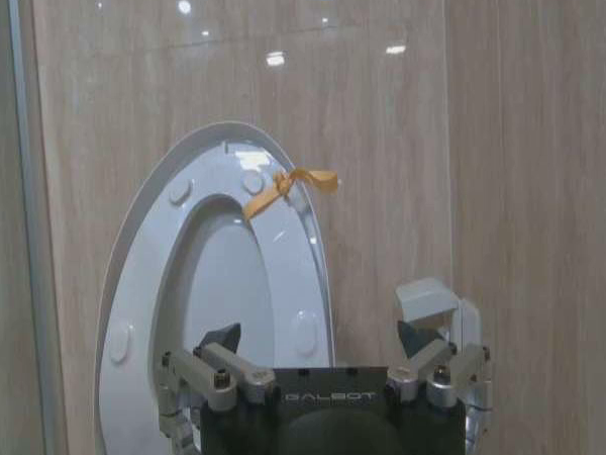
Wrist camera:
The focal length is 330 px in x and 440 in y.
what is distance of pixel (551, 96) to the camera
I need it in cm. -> 39.7 centimetres
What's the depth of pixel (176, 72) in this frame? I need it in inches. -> 32.9 inches
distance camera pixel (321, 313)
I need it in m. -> 0.466 metres
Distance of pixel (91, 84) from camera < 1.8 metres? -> yes
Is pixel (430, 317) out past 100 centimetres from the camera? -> no
